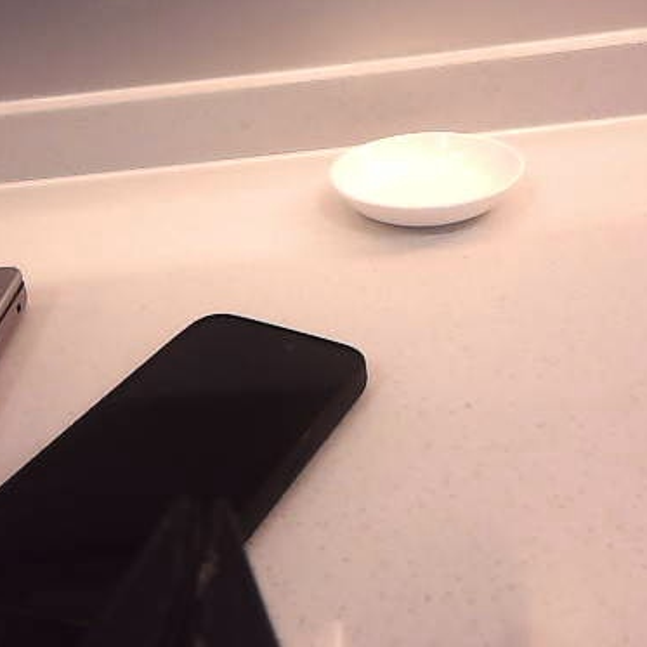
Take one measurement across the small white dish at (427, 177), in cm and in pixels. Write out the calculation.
Real size ≈ 9.9 cm
Opposite edges: (328, 180), (521, 180)
Size in pixels = 521 - 328 = 193 px
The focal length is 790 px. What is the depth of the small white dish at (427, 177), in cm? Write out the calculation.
Depth = focal length · real size / size in pixels = 790 · 9.9 / 193 = 40.5 cm
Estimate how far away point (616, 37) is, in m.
0.495
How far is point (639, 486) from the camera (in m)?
0.239
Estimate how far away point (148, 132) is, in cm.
51.5
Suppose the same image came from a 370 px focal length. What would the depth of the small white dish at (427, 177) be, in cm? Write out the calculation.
Depth = focal length · real size / size in pixels = 370 · 9.9 / 193 = 19.0 cm
